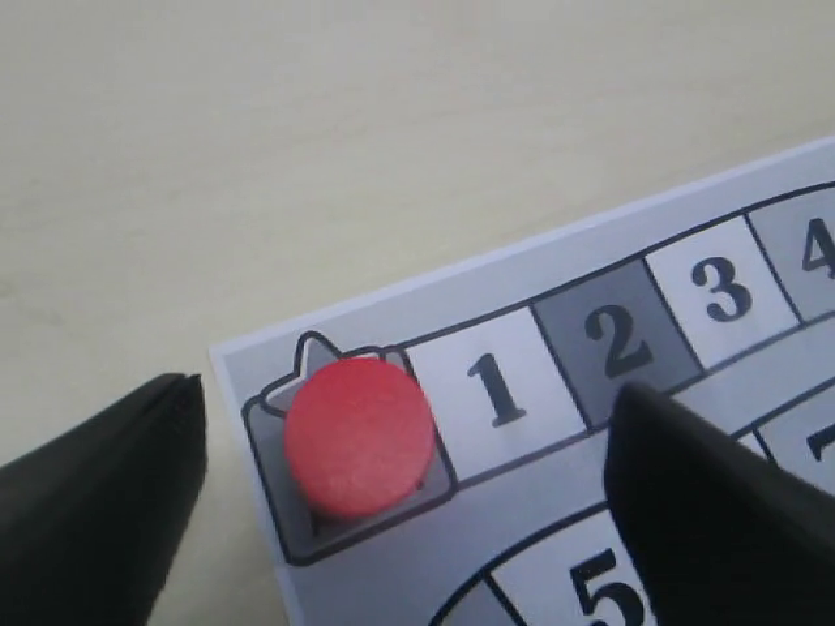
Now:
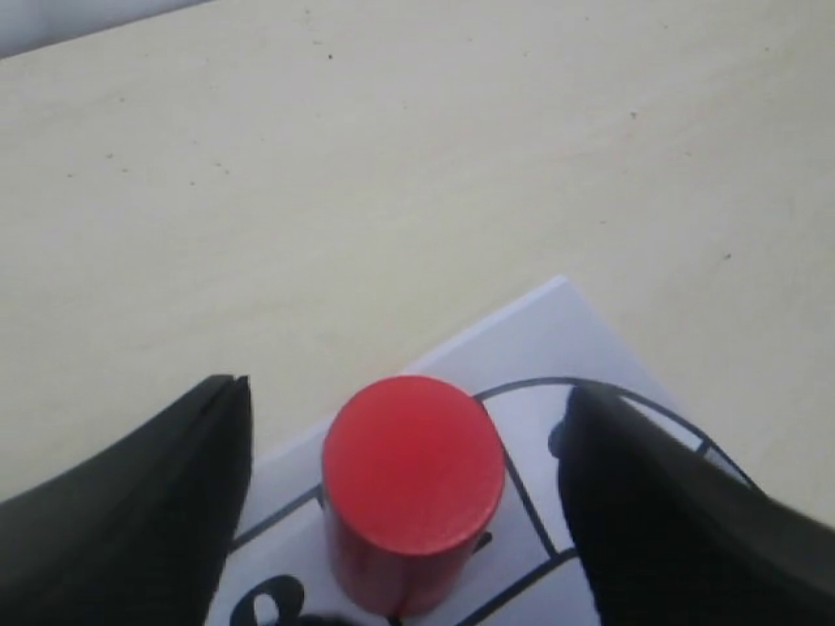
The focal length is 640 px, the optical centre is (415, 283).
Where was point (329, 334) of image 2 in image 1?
[737, 116]
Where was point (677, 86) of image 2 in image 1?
out of view
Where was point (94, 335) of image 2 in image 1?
[571, 79]
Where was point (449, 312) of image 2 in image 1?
[824, 120]
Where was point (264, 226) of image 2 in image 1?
[682, 22]
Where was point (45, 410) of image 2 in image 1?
[549, 123]
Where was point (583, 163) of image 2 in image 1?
out of view
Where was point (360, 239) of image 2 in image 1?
[756, 48]
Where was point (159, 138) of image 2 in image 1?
out of view
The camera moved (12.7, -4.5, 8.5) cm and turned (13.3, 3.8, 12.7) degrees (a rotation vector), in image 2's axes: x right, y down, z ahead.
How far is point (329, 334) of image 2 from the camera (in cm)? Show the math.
Same point in image 1: (737, 116)
Lens distortion: small
With the camera's turn undone = (737, 116) rotated by (-13.3, -3.8, -12.7) degrees = (648, 213)
Disparity in x = 648 − 329 = 319 px
Pixels from centre = 648 − 415 = 233 px
Depth = (focal length × move right − pixels from centre × move ahead) / disparity = (640 × 12.7 − 233 × 8.5) / 319 = (8128 − 1980.5) / 319 = 6147.5 / 319 = 19.3 cm
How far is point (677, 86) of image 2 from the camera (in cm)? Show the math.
Same point in image 1: out of view, so can't triangulate
Depth by eye ≈ 28.3 cm
